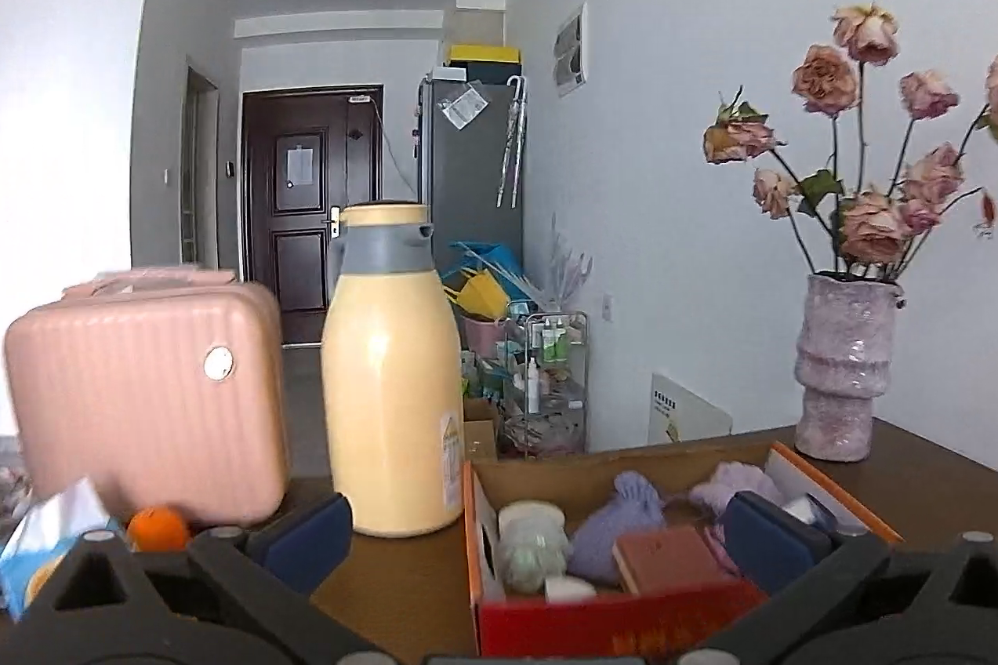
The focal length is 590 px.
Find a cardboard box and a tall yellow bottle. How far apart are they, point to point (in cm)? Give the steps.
Cardboard box: pixel (615, 622), depth ≈ 35.1 cm
Tall yellow bottle: pixel (389, 335), depth ≈ 51.4 cm
Offset across the image ≈ 26.5 cm
Depth offset = 51.4 − 35.1 = 16.3 cm
Distance = √(offset across the image² + depth offset²) = √(26.5² + 16.3²) = 31.1 cm
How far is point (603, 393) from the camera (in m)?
2.17
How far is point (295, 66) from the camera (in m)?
4.10
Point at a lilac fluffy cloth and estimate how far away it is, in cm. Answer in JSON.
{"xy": [733, 477], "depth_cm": 54.3}
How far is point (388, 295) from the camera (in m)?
0.51
